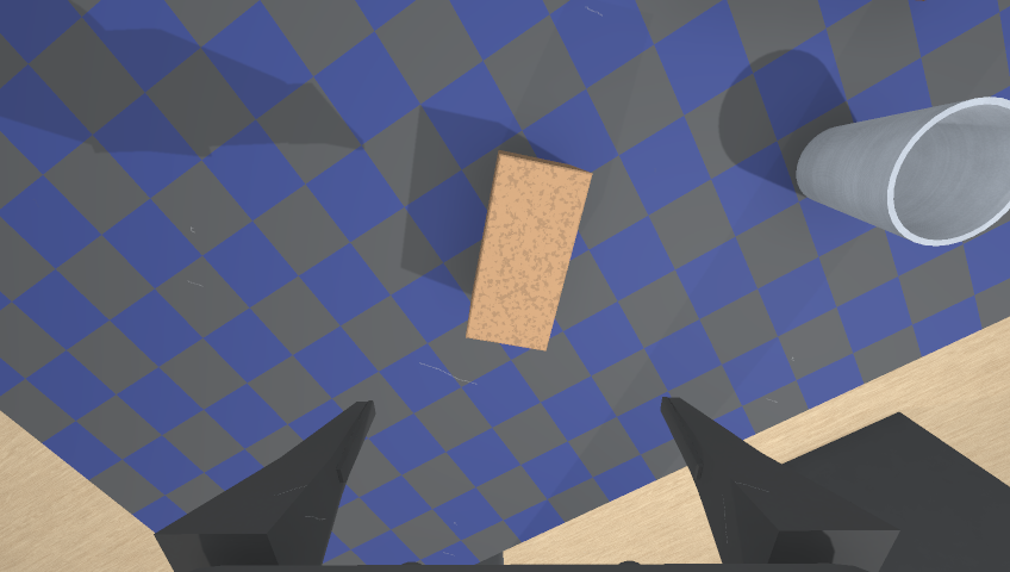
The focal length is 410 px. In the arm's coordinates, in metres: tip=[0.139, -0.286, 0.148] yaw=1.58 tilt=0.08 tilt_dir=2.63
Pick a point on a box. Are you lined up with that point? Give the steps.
Box: pixel (525, 249)
Spot straight below the gripper: (506, 280)
Error right in the image ≈ 0.010 m
Error up in the image ≈ 0.016 m
Image right, in the arm's axes = (cos(yaw), sin(yaw)) = (cos(1.58), sin(1.58)) = (-0.009, 1.000)
Image up, in the arm's axes = (-sin(yaw), cos(yaw)) = (-1.000, -0.009)
Move = error right × image right + error up × image up = 0.010 × (-0.009, 1.000) + 0.016 × (-1.000, -0.009) = (-0.016, 0.010) m
New position = tip + move = (0.139, -0.286) + (-0.016, 0.010) = (0.123, -0.276) m
Distance to move = √((-0.016)² + 0.010²) = 0.019 m
Lined up (within 0.02 m)? 0.019 < 0.02, so yes
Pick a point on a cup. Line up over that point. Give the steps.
Cup: pixel (931, 178)
Spot straight below the gripper: (506, 280)
Error right in the image ≈ 0.241 m
Error up in the image ≈ 0.043 m
Image right, in the arm's axes = (cos(yaw), sin(yaw)) = (cos(1.58), sin(1.58)) = (-0.009, 1.000)
Image up, in the arm's axes = (-sin(yaw), cos(yaw)) = (-1.000, -0.009)
Move = error right × image right + error up × image up = 0.241 × (-0.009, 1.000) + 0.043 × (-1.000, -0.009) = (-0.045, 0.241) m
New position = tip + move = (0.139, -0.286) + (-0.045, 0.241) = (0.094, -0.045) m
Distance to move = √((-0.045)² + 0.241²) = 0.245 m
Lined up already (within 0.02 m)? 0.245 ≥ 0.02, so no
